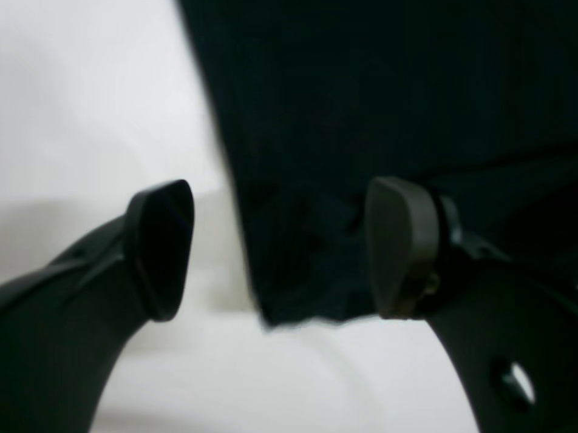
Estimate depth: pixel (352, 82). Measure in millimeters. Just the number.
184
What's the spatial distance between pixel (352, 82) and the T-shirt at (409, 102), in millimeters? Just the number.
33
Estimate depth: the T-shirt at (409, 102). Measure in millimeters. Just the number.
181
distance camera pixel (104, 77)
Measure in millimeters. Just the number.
190
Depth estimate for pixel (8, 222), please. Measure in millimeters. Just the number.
201
